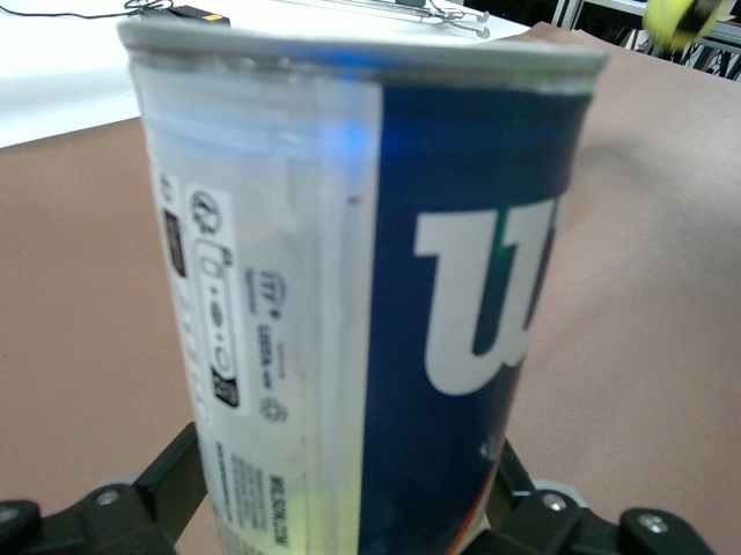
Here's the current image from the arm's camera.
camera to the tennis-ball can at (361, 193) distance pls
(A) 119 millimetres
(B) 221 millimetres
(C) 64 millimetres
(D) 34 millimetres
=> C
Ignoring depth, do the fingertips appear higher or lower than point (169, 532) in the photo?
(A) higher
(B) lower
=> A
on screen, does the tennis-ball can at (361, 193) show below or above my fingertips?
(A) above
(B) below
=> A
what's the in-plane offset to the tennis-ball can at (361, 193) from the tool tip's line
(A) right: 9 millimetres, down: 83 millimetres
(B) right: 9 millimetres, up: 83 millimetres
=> B
